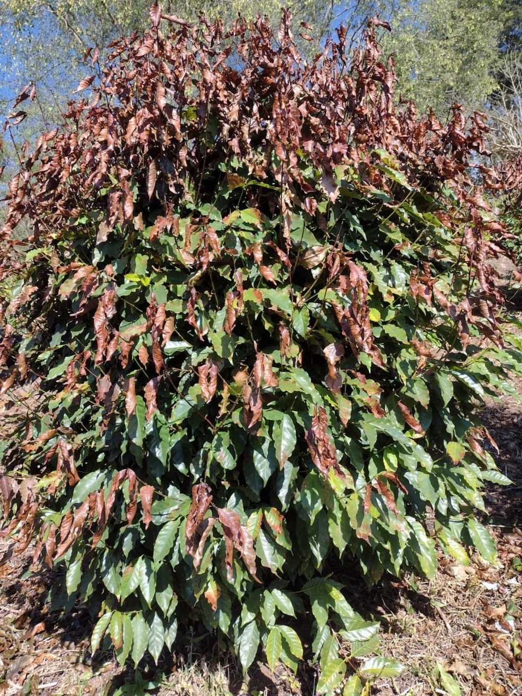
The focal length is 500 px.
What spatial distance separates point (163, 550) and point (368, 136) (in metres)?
1.83

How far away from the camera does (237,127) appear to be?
6.57ft

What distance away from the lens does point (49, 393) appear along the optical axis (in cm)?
244

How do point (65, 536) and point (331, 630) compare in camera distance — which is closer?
point (65, 536)

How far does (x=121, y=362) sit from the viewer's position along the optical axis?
6.15ft

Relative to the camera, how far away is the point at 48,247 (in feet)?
7.27

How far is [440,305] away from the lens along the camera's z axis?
2.08 metres

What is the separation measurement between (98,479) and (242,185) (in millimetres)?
1278

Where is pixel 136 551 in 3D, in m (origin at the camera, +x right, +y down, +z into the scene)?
(-0.52, 0.85, 2.09)

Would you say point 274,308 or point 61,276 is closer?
point 274,308

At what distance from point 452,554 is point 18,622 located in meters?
2.34

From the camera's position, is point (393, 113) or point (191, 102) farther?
point (393, 113)

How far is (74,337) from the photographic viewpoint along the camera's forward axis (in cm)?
212

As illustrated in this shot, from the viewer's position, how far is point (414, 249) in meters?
2.10

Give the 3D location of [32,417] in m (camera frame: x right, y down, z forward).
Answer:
(-1.01, 0.31, 2.21)

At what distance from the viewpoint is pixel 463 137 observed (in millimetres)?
2117

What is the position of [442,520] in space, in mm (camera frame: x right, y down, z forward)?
(874, 833, 2410)

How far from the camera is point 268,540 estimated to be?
1.95 meters

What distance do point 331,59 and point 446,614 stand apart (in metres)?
2.82

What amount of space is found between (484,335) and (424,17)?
59.0 feet

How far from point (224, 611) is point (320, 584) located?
438 millimetres
